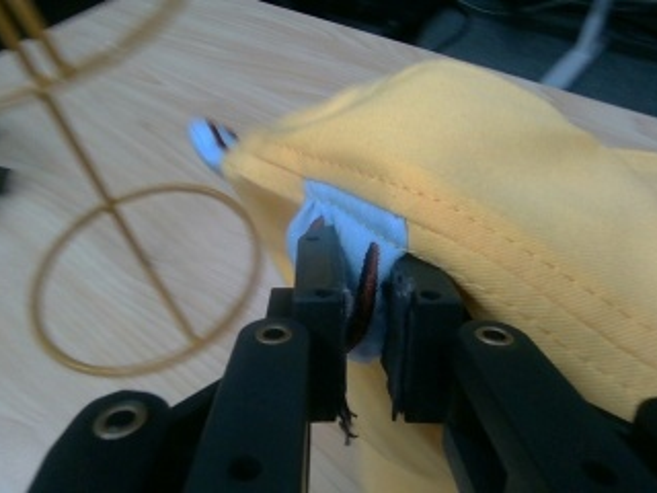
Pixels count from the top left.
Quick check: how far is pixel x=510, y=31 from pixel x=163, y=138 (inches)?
~67.1in
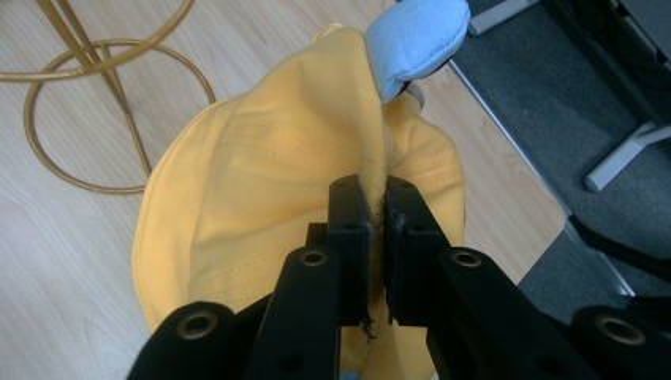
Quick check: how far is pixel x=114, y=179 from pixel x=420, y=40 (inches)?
~11.8in
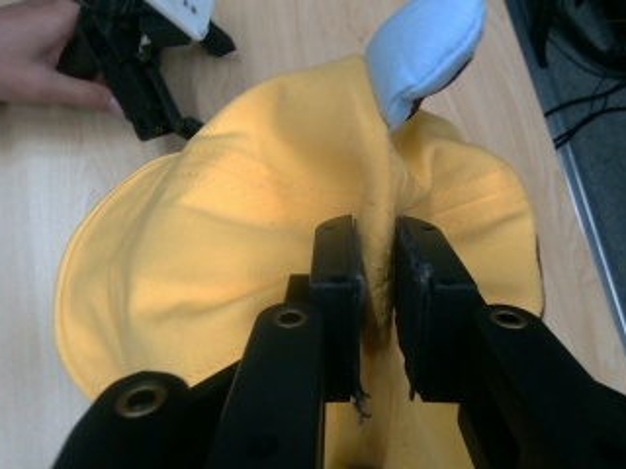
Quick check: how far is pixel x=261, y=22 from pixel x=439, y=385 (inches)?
~17.0in
